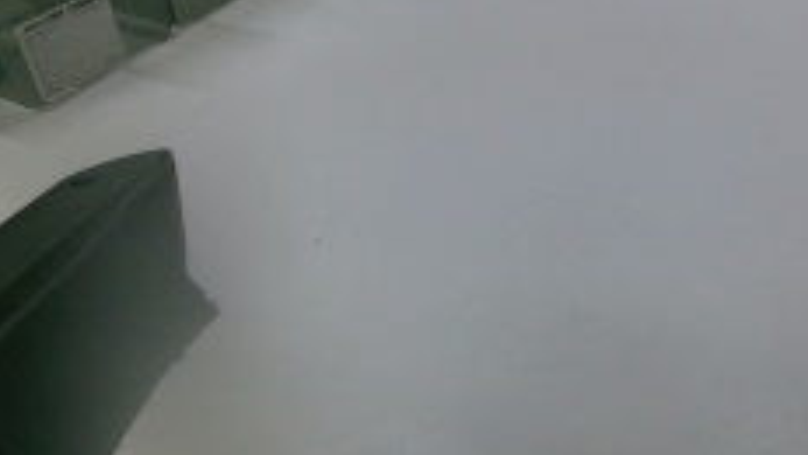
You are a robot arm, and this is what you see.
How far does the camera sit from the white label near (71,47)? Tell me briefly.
From the lens, the white label near (71,47) is about 25.7 centimetres away.
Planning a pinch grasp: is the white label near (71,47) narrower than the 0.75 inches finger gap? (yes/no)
No.
